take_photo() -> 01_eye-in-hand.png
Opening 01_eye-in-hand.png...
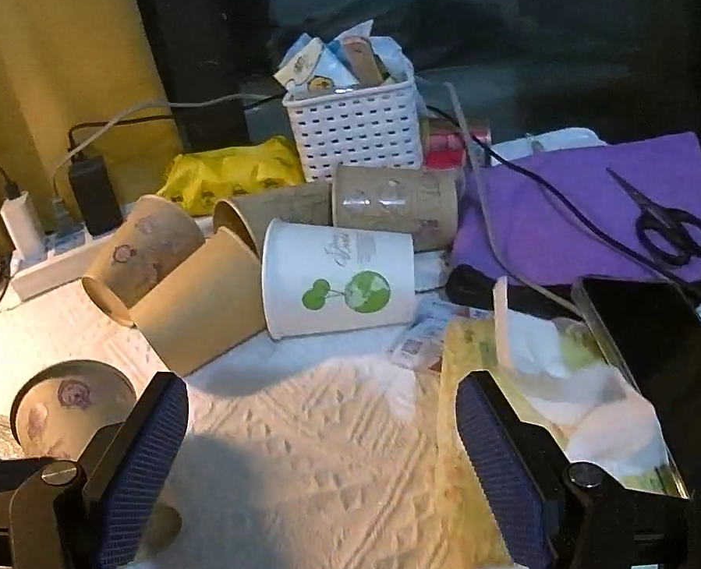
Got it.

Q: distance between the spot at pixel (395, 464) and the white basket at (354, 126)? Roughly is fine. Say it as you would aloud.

twenty-five centimetres

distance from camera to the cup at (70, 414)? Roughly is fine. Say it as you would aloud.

eighteen centimetres

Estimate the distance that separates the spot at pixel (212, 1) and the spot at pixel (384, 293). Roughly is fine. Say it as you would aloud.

thirty-six centimetres

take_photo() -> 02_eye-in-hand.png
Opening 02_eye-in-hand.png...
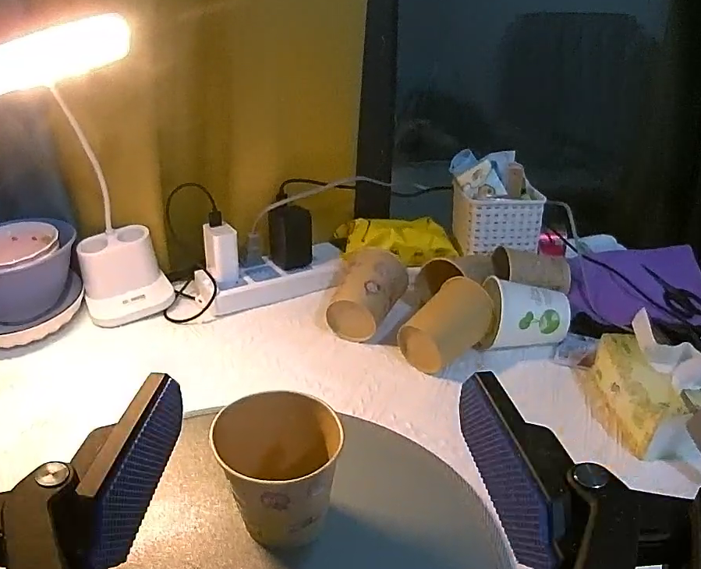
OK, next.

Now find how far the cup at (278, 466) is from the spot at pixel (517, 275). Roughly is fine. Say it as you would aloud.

thirty-three centimetres

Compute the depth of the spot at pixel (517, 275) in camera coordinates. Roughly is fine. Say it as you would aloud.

forty-nine centimetres

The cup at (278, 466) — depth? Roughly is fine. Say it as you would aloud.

thirty centimetres

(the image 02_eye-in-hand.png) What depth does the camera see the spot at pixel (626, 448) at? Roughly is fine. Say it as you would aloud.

thirty-three centimetres

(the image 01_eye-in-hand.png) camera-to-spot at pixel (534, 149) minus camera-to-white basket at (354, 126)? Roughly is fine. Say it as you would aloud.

twelve centimetres

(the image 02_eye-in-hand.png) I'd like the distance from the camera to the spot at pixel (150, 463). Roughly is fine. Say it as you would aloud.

nine centimetres

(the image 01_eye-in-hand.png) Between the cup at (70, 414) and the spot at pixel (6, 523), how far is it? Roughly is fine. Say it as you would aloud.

thirteen centimetres

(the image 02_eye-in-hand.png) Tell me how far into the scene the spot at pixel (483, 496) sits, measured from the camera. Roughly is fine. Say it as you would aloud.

thirty-one centimetres

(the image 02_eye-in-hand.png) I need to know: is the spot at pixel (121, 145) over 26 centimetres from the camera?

yes

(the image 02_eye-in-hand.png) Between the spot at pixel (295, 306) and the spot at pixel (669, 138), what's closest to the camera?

the spot at pixel (295, 306)

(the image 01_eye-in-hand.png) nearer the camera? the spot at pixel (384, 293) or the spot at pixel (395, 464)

the spot at pixel (395, 464)

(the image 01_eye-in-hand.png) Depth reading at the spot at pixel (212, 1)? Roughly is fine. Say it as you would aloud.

forty-one centimetres

